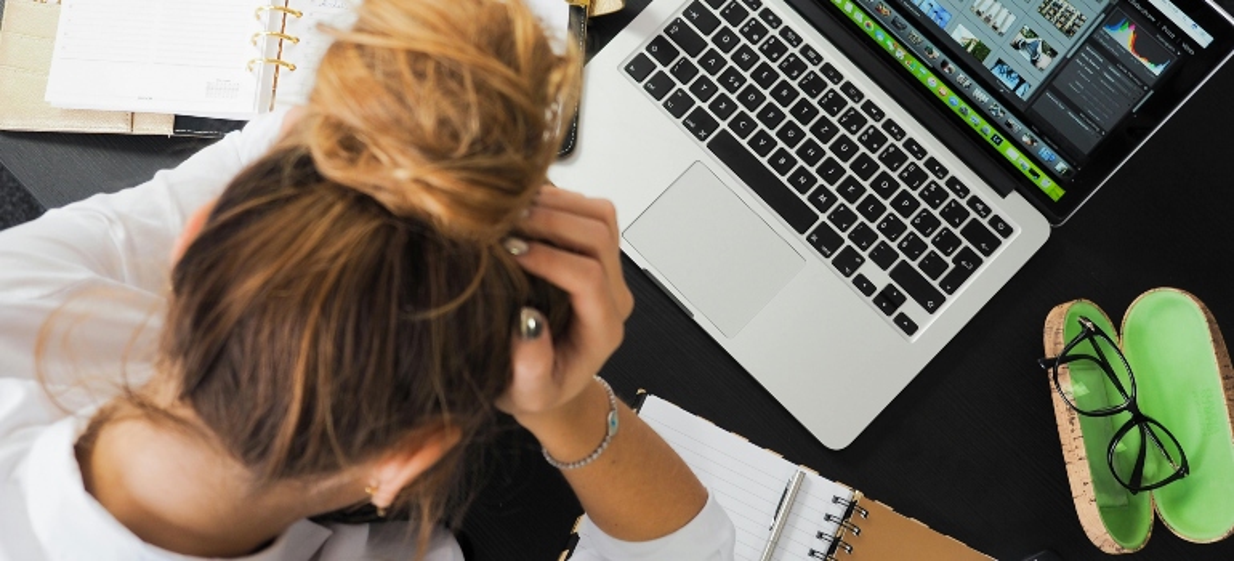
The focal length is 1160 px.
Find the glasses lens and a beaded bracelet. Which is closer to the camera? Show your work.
Glasses lens: at (1096, 377), depth ≈ 78.3 cm
Beaded bracelet: at (601, 443), depth ≈ 66.9 cm
Comparison: 66.9 < 78.3
Answer: beaded bracelet
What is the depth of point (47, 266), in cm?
65.9
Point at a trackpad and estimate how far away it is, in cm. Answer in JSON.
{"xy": [713, 249], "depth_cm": 79.4}
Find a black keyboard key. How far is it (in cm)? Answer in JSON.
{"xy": [763, 181], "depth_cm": 80.1}
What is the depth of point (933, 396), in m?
0.786
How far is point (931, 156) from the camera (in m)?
0.801
